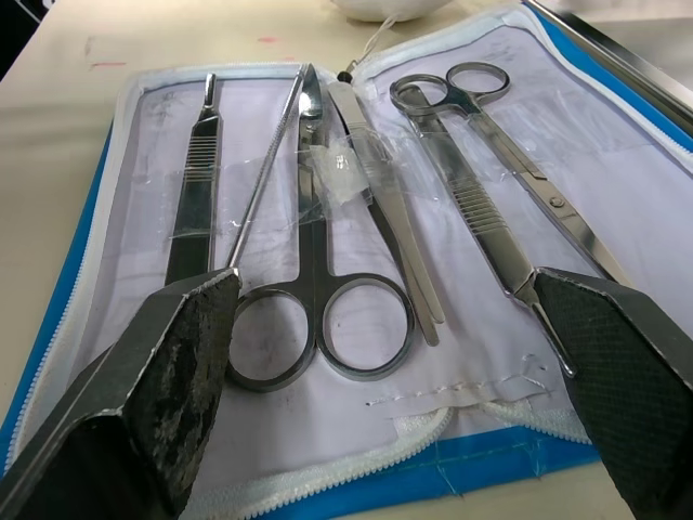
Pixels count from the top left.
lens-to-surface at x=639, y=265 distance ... 10.9 centimeters
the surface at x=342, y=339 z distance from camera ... 9.7 centimeters
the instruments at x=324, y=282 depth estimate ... 10.7 centimeters
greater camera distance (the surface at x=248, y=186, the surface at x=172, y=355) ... the surface at x=248, y=186
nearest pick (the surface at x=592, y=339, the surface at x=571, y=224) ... the surface at x=592, y=339
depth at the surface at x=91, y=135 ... 15.5 centimeters
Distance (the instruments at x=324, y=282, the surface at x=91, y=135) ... 11.3 centimeters
